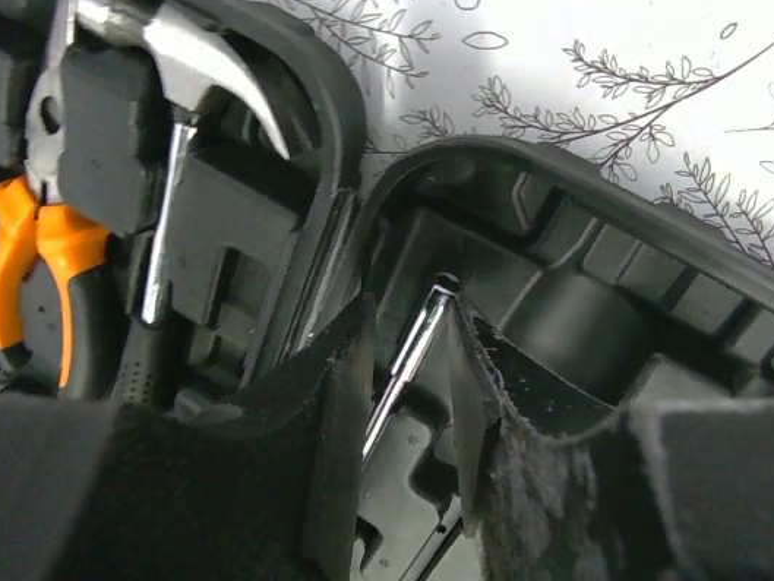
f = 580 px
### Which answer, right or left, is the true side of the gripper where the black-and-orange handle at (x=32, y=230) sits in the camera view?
left

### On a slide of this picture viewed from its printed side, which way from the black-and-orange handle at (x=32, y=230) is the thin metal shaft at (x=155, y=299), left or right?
right

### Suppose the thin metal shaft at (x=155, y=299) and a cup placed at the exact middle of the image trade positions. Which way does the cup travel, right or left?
left

